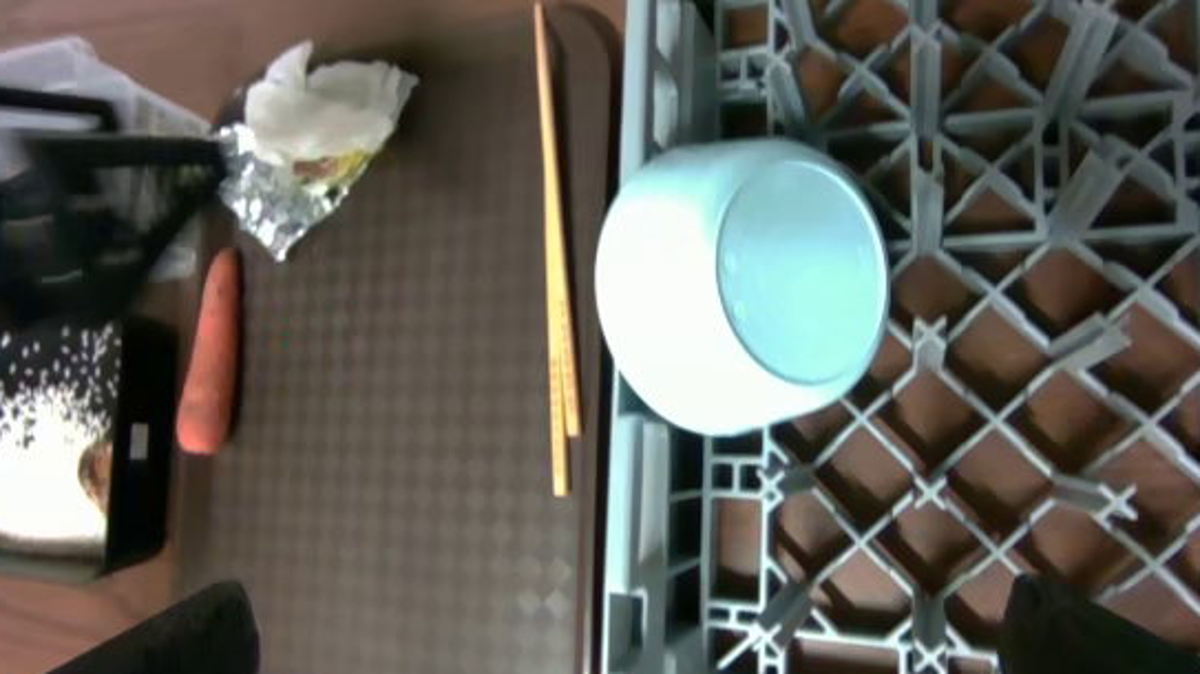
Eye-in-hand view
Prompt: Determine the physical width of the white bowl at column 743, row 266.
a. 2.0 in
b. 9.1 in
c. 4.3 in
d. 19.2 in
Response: c

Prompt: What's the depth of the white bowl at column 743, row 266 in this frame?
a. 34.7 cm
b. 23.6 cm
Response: b

